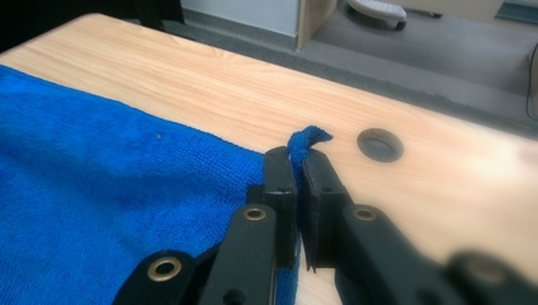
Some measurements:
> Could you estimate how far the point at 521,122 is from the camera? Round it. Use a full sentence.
From the viewpoint of this photo, the point at 521,122 is 114 centimetres away.
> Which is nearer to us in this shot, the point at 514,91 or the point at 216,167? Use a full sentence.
Between the point at 514,91 and the point at 216,167, the one that comes first in depth is the point at 216,167.
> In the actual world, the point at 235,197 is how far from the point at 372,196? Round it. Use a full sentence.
The point at 372,196 lies at a distance from the point at 235,197 of about 19 centimetres.
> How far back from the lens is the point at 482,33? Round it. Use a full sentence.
The point at 482,33 has a depth from the camera of 161 centimetres.
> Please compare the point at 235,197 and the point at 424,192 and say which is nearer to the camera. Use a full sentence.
Measured from the camera, the closer of the point at 235,197 and the point at 424,192 is the point at 235,197.
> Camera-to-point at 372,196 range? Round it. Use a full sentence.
Measured from the camera, the point at 372,196 is 26 centimetres away.
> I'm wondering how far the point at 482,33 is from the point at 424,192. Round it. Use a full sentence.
The real-world distance between the point at 424,192 and the point at 482,33 is approximately 190 centimetres.
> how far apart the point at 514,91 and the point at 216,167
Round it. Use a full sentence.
The direct distance between the point at 514,91 and the point at 216,167 works out to 168 centimetres.
